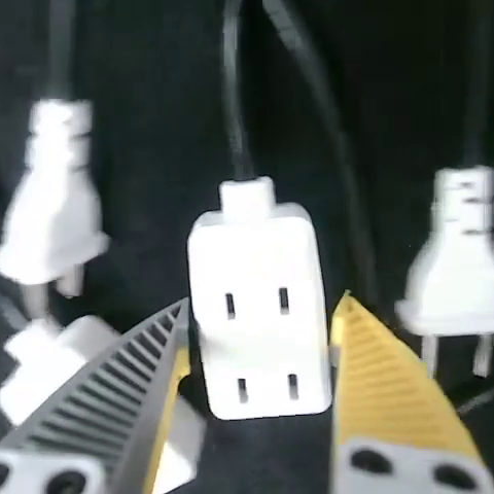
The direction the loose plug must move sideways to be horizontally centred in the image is left.
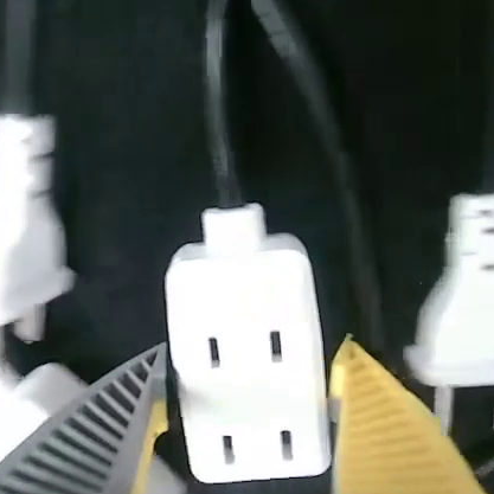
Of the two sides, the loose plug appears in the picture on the right.
